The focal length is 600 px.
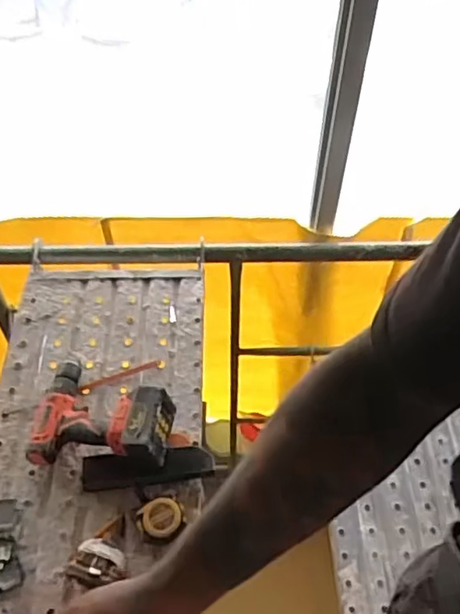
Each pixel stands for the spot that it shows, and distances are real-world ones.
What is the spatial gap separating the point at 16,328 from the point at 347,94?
0.843 m

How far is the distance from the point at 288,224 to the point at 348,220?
0.519ft

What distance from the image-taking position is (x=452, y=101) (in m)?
1.401

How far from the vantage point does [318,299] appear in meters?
1.814

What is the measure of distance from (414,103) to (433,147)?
15.0 centimetres

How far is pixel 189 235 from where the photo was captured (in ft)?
5.389

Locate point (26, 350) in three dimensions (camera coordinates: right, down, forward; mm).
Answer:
(-394, 84, 1158)

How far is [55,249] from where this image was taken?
4.367ft

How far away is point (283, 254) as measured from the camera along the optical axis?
4.346ft

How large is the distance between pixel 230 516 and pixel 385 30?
40.59 inches

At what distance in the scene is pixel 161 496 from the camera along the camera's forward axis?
95.2cm

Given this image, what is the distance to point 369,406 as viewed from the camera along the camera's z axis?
43.4cm

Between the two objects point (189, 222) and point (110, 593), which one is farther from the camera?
point (189, 222)

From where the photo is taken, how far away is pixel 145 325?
1187 millimetres

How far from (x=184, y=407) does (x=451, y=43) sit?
36.58 inches

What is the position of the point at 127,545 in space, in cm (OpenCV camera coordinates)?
(-15.9, 36.8, 94.0)

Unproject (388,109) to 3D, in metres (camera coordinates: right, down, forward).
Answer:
(0.364, -0.453, 1.359)

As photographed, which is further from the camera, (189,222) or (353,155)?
(189,222)

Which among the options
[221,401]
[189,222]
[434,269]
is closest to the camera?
[434,269]

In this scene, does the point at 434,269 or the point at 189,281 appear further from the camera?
the point at 189,281

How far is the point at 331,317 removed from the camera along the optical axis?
6.209ft

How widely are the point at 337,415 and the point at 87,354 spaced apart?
2.595ft

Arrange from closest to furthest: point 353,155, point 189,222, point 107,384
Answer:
point 107,384, point 353,155, point 189,222
